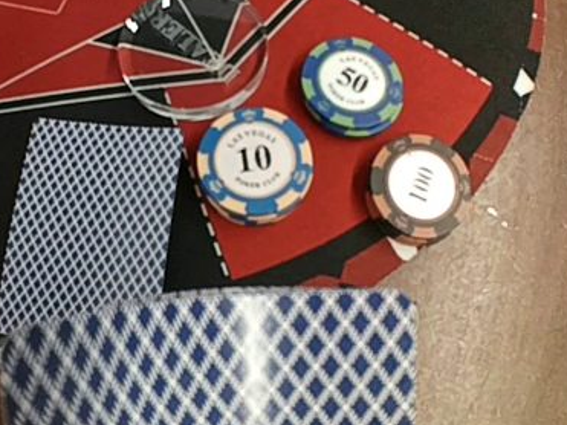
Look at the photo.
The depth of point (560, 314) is 0.19 m.
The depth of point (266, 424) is 0.06 m.
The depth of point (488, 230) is 0.19 m.
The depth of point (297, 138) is 0.18 m.
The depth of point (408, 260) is 0.19 m.
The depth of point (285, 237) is 0.18 m.
